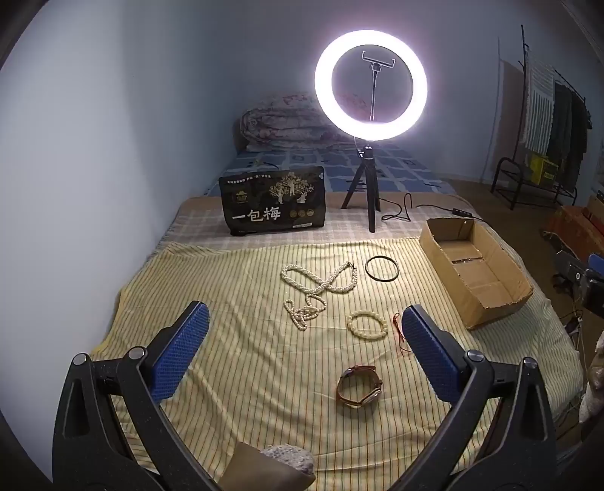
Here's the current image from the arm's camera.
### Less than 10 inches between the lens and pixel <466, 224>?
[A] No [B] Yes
[A] No

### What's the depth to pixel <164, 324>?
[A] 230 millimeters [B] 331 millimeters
[B] 331 millimeters

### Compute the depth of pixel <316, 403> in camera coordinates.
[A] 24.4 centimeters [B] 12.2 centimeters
[A] 24.4 centimeters

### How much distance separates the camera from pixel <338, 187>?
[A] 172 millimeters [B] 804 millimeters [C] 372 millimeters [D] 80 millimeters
[B] 804 millimeters

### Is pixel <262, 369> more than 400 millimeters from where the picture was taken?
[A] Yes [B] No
[B] No

